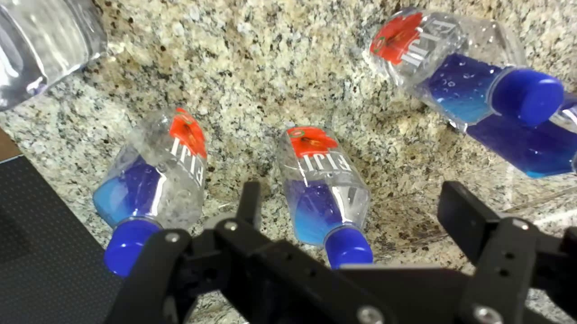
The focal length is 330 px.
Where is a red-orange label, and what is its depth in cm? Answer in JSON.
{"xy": [185, 131], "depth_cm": 28.9}
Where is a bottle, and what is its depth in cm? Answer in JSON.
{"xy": [327, 195], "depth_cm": 25.2}
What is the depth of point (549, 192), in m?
0.378
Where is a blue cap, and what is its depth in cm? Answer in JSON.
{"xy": [347, 246], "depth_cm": 22.1}
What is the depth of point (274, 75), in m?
0.334
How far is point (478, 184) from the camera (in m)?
0.419
